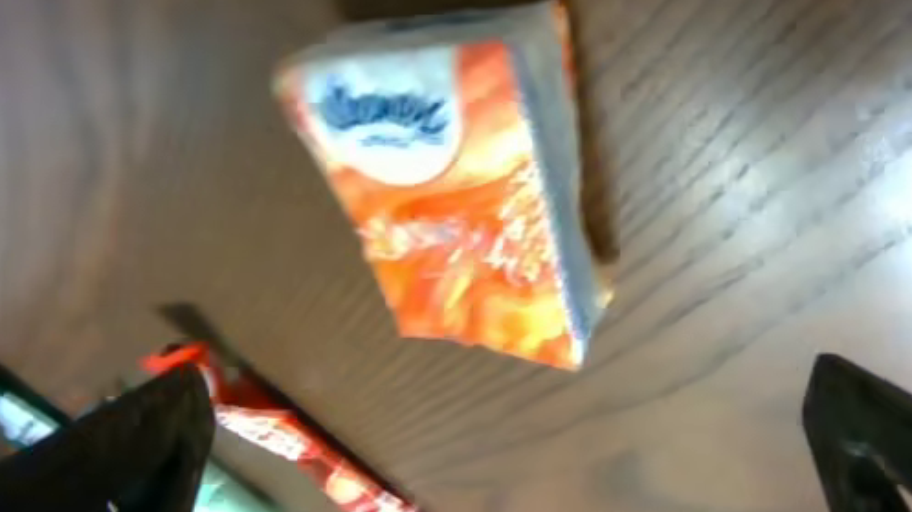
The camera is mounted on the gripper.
1. In the tool frame, what's the up/down move from the current aim to the thin orange packet seen at <426, 100>?
(A) down: 4.4 cm (B) up: 4.4 cm
B
2. Move the jaws to point at the red packet seen at <255, 417>: how far each way?
(A) left: 10.4 cm and down: 12.1 cm (B) left: 10.4 cm and up: 12.1 cm (C) right: 10.4 cm and down: 12.1 cm (D) right: 10.4 cm and up: 12.1 cm
A
3. Looking at the image, how far left or right of the fingertips is the thin orange packet seen at <426, 100>?
left: 1.2 cm
4. Distance the end effector must still advance to draw even with the thin orange packet seen at <426, 100>?
(A) 1.6 cm (B) 2.7 cm
B
